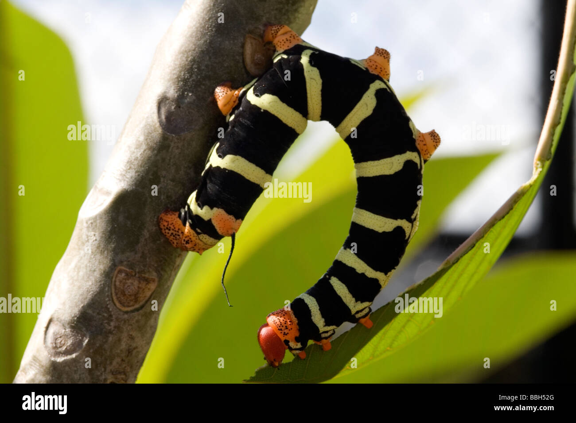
Question: Determine the distance from the large green leaf at (x=274, y=270) to the caterpillar at (x=262, y=153). Answer in centimetres.
Answer: About 5 cm.

Question: Guess how far the caterpillar at (x=262, y=153) is from the lens. Answer in centimetres.
Answer: About 17 cm.

Question: How far off is the large green leaf at (x=274, y=270) from whoever took this picture (centimetres)?
Answer: About 21 cm.

